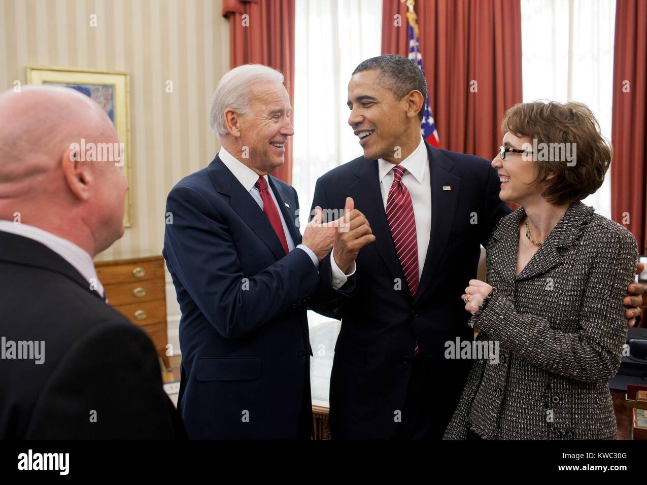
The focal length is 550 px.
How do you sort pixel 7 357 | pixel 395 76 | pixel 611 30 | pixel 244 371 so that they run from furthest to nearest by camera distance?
pixel 611 30, pixel 395 76, pixel 244 371, pixel 7 357

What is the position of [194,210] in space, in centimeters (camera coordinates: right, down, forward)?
(-38, -9, 163)

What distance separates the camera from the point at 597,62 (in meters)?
4.42

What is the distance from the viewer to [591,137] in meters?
1.55

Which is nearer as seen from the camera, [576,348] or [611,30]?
[576,348]

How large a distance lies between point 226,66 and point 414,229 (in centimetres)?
430

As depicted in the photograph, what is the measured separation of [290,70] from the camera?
524cm

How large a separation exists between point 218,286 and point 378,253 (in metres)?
0.56

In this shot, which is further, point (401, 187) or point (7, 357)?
point (401, 187)

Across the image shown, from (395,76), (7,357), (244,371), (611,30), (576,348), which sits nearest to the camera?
(7,357)

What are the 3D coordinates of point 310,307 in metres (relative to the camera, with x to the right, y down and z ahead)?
(-0.04, 0.21, 1.84)

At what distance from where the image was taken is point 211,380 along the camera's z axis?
5.47 feet

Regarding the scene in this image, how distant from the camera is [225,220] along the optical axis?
5.51ft

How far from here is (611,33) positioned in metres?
4.36

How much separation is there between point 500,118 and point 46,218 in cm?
434

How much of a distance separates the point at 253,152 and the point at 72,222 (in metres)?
1.09

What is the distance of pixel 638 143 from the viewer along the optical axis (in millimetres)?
4221

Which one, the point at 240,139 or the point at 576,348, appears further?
the point at 240,139

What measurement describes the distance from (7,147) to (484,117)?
4.35 meters

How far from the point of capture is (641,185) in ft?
14.0

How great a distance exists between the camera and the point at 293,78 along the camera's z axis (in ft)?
17.3

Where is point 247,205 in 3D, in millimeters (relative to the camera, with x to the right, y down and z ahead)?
(-238, -116, 1746)
